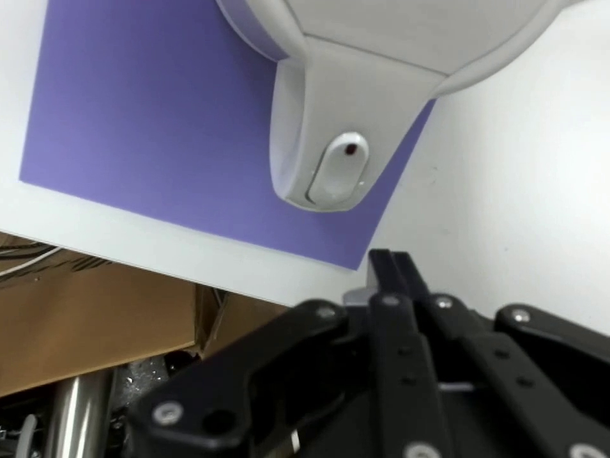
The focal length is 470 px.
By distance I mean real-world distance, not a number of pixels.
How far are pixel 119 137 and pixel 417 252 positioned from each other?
0.25m

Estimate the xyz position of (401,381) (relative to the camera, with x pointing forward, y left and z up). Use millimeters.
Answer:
(88, -18, -29)

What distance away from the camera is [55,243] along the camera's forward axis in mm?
340

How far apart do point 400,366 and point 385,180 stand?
0.28 meters

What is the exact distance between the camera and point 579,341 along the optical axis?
0.11m

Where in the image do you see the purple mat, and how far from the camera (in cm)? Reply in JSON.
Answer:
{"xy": [151, 127], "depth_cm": 31.9}

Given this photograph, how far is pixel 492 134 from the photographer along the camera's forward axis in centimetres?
36.6

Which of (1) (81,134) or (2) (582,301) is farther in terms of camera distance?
(2) (582,301)

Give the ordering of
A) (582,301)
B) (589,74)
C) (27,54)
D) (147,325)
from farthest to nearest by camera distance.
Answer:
(147,325), (582,301), (589,74), (27,54)

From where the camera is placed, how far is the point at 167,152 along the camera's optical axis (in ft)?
1.07

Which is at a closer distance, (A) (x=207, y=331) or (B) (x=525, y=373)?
(B) (x=525, y=373)

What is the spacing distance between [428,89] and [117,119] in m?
0.23

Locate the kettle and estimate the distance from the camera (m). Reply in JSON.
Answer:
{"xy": [420, 27], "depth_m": 0.145}

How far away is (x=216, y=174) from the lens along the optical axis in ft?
1.11

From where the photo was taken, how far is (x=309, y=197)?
18.7cm

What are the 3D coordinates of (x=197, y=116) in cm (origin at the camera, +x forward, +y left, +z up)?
(32.1, 7.4, 7.7)

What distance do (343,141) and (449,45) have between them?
4.5 cm

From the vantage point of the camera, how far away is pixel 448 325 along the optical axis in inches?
4.55

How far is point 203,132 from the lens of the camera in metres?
0.33

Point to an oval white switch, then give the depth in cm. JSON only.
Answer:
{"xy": [338, 167], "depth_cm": 17.1}
